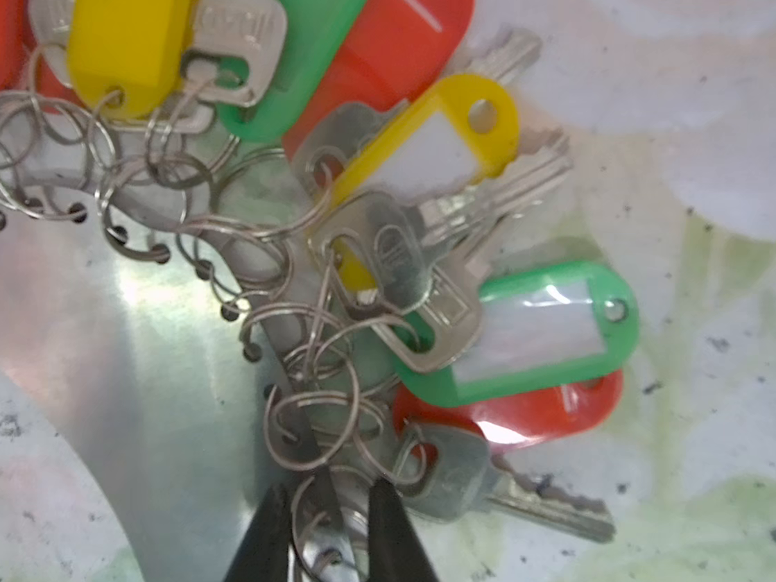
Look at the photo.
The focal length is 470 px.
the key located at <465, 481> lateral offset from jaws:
right: 1.2 inches
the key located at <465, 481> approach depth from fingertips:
0.3 inches
